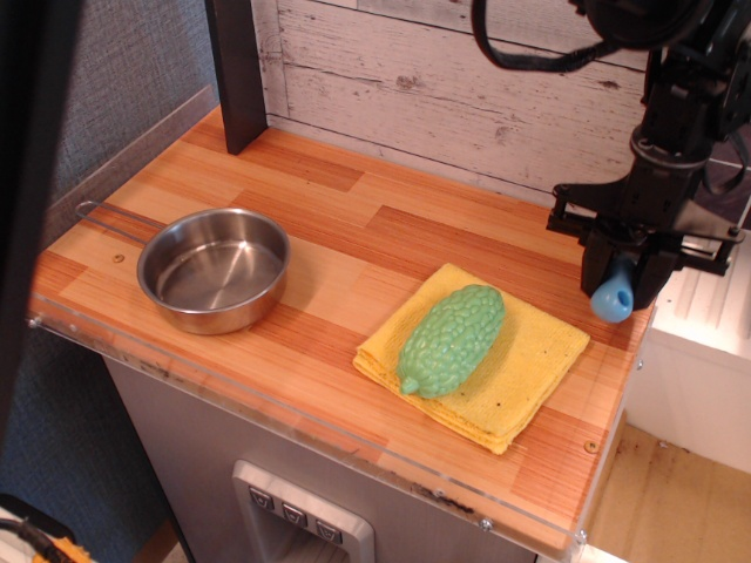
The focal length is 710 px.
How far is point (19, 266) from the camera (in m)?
0.143
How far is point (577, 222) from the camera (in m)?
0.418
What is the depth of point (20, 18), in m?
0.118
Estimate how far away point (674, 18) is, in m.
0.254
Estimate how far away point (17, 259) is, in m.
0.142
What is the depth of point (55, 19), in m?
0.122
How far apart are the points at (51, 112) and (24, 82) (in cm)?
0.7
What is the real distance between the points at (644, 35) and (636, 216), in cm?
14.8
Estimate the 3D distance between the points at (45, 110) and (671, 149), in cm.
31.0
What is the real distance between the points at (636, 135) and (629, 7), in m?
0.146
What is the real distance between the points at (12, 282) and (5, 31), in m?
0.050
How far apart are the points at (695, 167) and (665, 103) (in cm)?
3.5
